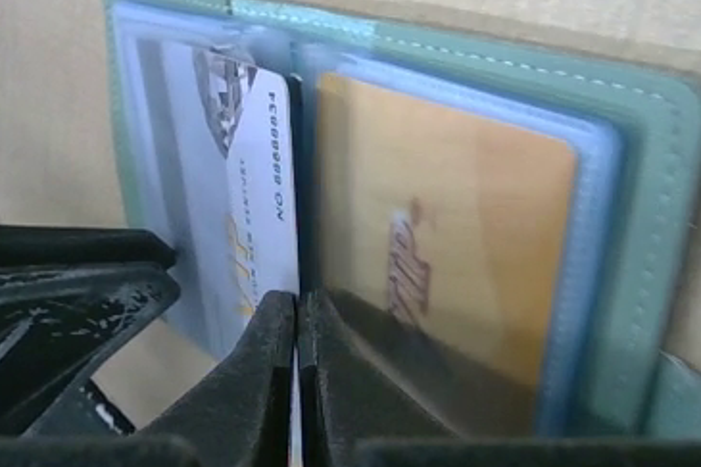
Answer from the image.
If I pad the canvas so the grey-green folding card holder located at x=638, y=389 ends up centred, which side needs the extra padding, left or right? Answer: right
Within the frame, could more equal-width items be lined up side by side to the right of the grey-green folding card holder located at x=638, y=389 than to its left? Answer: no
